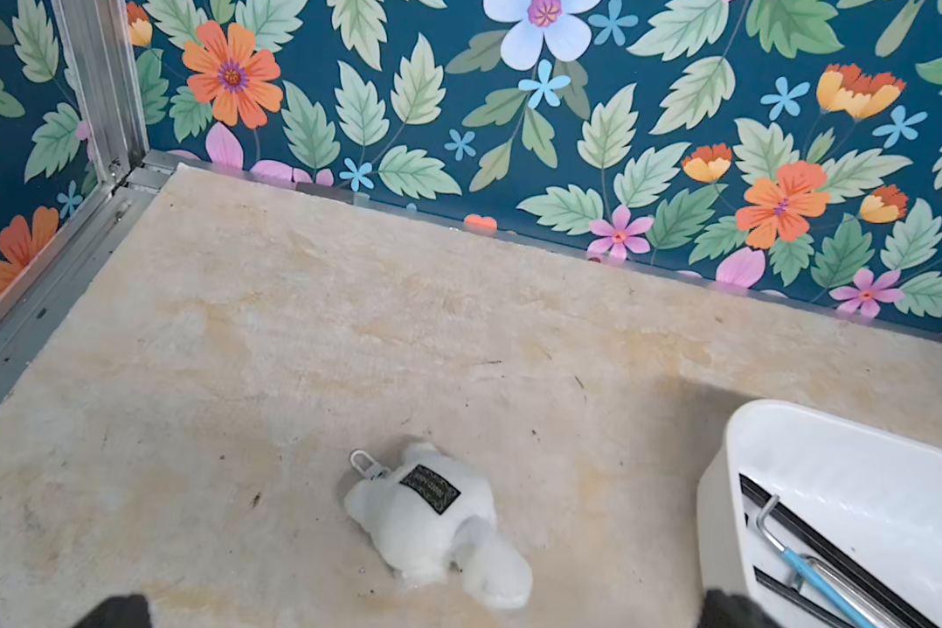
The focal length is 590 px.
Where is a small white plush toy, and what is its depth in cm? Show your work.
Position in the image: (425, 512)
Edges: (395, 469), (506, 608)
Apparent size = √((506 − 395)² + (608 − 469)²) = 178 px
True size ≈ 8.5 cm
Distance from the camera = focal length × true size ÷ apparent size = 590 × 8.5 ÷ 178 = 28.2 cm
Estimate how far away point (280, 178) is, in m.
0.555
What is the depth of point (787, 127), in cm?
47.2
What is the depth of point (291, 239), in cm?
48.6
